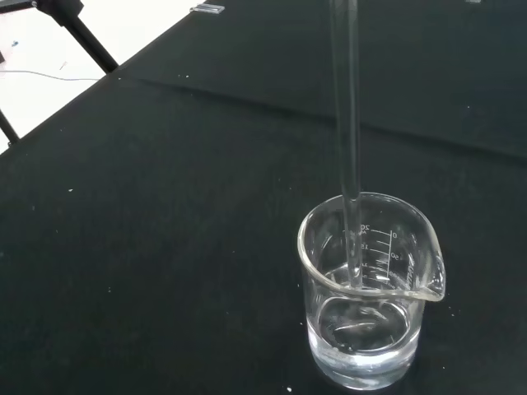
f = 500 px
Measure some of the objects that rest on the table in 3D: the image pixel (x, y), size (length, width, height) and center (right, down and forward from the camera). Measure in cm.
- clear glass beaker: [366, 337]; [6.4, 6.4, 9.7]; [5.6, 5.6, 28.0] cm

